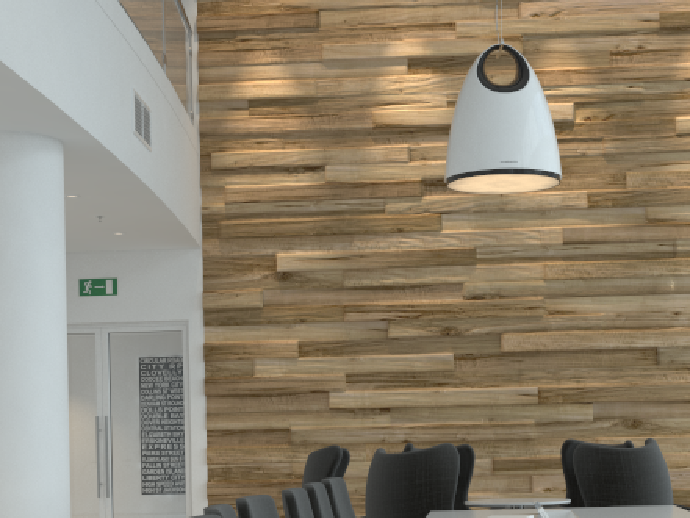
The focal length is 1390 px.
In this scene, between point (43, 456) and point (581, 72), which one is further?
point (581, 72)

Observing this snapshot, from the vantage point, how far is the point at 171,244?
533 inches

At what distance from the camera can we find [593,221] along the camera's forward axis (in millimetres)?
13260

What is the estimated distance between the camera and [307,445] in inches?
526

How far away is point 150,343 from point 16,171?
5379mm

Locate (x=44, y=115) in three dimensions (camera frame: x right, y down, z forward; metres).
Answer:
(-1.72, -0.81, 8.26)

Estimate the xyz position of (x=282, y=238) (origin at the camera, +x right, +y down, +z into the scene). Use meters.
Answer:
(-0.60, -0.19, 13.66)

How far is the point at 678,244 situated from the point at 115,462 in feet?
19.3

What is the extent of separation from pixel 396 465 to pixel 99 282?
18.7ft

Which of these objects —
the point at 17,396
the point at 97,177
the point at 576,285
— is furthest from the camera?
the point at 576,285

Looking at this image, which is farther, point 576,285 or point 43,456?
point 576,285

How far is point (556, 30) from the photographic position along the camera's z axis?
13512 millimetres

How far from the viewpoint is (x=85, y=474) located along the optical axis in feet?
45.2

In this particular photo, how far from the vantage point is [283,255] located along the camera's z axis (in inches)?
535

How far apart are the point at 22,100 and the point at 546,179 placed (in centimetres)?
406

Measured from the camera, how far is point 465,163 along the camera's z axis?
1024 cm

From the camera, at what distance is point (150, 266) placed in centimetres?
1382

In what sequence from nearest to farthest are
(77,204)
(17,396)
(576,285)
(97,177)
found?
(17,396)
(97,177)
(77,204)
(576,285)

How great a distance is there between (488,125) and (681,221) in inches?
145

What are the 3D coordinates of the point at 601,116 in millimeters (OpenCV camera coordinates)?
(2460, -1359, 13380)

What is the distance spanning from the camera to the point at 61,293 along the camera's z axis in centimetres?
879

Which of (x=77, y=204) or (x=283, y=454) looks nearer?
(x=77, y=204)

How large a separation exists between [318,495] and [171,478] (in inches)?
263
